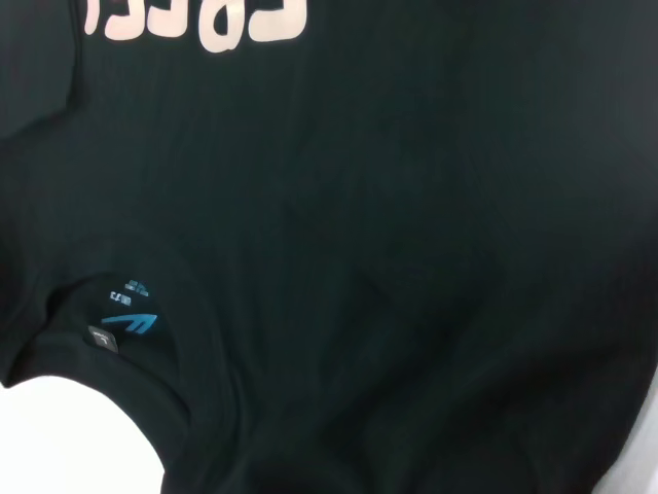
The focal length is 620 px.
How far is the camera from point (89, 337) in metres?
0.34

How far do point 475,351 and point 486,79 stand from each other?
9.5 cm

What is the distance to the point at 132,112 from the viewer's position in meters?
0.34

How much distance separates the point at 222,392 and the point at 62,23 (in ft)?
0.86

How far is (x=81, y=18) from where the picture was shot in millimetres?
382

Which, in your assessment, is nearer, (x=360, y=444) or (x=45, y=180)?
(x=360, y=444)

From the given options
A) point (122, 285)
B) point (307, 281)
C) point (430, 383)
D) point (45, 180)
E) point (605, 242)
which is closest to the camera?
point (605, 242)

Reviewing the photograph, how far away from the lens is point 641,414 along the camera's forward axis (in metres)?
0.19

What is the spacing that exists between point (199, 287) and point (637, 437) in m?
0.19

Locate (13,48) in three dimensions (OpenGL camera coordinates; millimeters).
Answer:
(-217, 135, -424)

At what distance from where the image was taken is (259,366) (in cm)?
27.0

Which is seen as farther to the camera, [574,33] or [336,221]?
[336,221]

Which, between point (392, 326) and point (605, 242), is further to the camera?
point (392, 326)

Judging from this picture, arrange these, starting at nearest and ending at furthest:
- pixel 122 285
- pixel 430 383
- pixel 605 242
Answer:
pixel 605 242
pixel 430 383
pixel 122 285

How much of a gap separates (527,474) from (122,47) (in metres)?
0.30

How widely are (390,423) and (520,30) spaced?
14.7 centimetres

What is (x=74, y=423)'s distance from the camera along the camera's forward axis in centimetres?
33.7

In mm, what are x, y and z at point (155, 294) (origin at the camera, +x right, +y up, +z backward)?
(-91, -23, -317)

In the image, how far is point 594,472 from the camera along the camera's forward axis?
7.55 inches

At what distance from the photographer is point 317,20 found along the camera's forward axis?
10.61 inches

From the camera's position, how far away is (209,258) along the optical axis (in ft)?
0.97

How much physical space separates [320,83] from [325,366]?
0.12 meters

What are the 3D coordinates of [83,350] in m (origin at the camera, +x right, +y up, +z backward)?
(-0.135, -0.055, -0.338)
